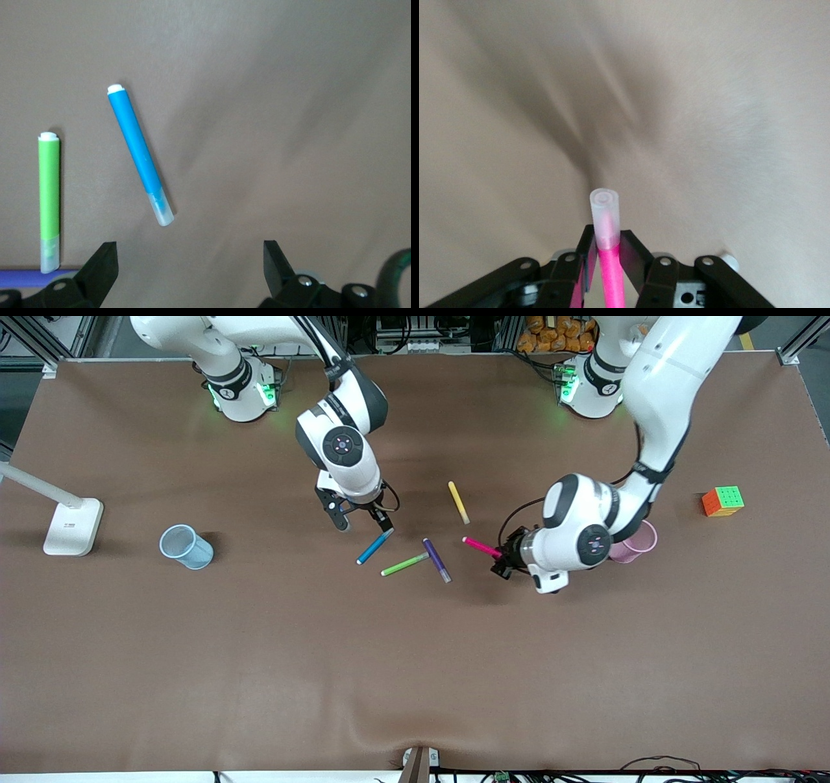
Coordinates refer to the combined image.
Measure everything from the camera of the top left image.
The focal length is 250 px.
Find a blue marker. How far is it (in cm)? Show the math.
Position in the image: (139, 154)
Opposite edges: (113, 85), (168, 224)
Span in pixels = √((168 − 113)² + (224 − 85)²) = 149 px
Actual span ≈ 13.0 cm
Distance = focal length × actual span ÷ span in pixels = 250 × 13.0 ÷ 149 = 21.8 cm
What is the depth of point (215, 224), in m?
0.247
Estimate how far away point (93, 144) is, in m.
0.221
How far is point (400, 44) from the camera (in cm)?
22.5
